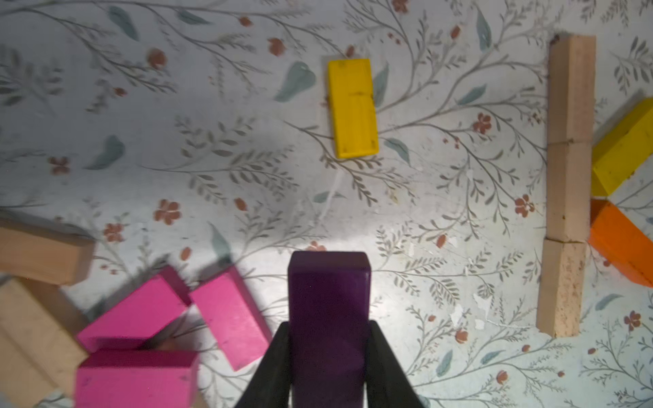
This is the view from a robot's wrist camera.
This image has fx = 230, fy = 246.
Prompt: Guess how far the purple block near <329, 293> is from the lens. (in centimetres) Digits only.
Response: 6.9

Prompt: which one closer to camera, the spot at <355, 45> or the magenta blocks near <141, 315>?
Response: magenta blocks near <141, 315>

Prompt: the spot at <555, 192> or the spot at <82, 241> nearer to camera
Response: spot at <82, 241>

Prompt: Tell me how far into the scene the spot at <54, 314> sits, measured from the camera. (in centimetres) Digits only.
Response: 13.8

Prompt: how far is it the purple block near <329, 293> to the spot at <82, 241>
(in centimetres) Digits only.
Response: 17.1

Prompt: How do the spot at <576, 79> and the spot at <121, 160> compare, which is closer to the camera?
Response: spot at <121, 160>

